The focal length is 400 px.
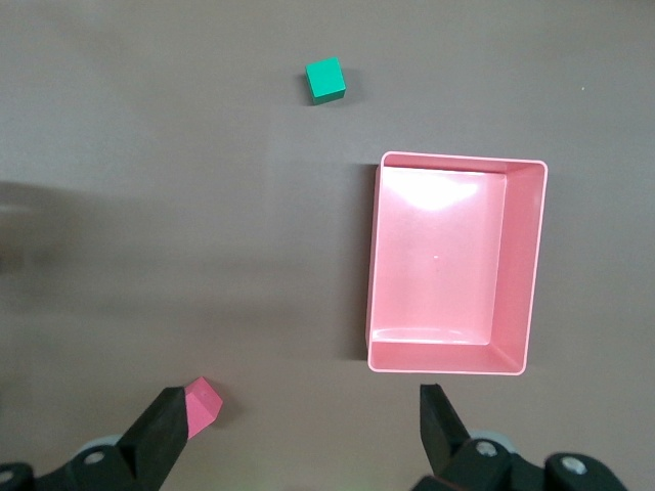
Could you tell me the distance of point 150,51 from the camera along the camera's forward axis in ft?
2.017

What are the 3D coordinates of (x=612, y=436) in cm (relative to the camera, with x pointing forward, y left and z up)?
(72.3, -52.0, -34.9)

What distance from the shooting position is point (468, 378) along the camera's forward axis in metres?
0.699

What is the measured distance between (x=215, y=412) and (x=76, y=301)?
0.299 metres

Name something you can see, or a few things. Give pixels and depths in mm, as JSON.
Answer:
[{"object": "pink bin", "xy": [455, 261], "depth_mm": 675}]

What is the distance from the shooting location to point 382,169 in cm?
56.9

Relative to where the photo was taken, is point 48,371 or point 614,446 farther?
point 614,446

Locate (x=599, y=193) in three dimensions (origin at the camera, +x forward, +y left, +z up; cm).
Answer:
(66.7, -45.8, 9.1)

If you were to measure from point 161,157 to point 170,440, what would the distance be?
58.6 centimetres

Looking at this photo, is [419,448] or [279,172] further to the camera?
[419,448]

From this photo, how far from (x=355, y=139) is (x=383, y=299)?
0.271 m

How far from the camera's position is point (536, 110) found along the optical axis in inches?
25.48

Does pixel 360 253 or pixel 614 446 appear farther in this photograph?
pixel 614 446

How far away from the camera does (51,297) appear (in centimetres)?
65.5

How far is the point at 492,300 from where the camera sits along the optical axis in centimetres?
68.6

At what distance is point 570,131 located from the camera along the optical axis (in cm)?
65.3

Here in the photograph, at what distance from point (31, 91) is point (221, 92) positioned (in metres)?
0.297

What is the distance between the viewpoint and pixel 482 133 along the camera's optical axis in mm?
648
